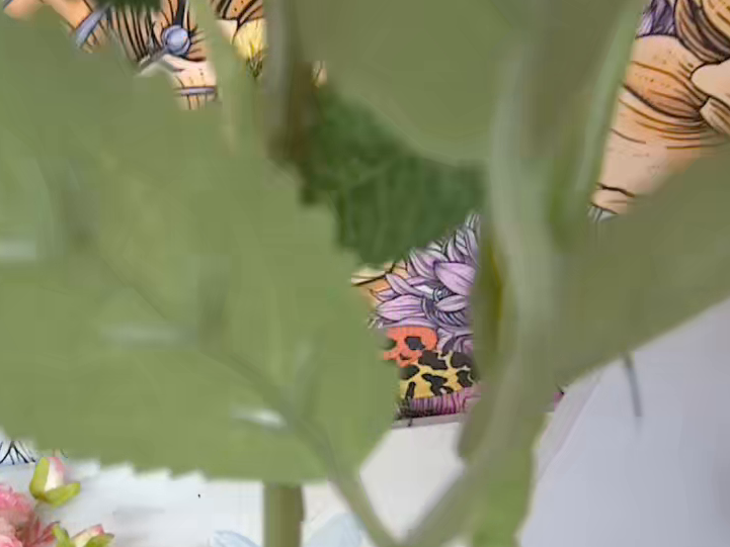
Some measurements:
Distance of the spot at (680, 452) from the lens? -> Its depth is about 10.4 in.
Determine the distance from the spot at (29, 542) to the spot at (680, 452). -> Looks like 15.7 in.
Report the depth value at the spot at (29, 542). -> It's about 16.9 in away.
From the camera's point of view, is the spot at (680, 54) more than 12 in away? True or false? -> true
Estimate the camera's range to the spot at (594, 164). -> 2.7 in or so.
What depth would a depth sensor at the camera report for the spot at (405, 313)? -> The spot at (405, 313) sits about 18.9 in away.
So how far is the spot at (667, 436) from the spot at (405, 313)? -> Just about 9.0 in.
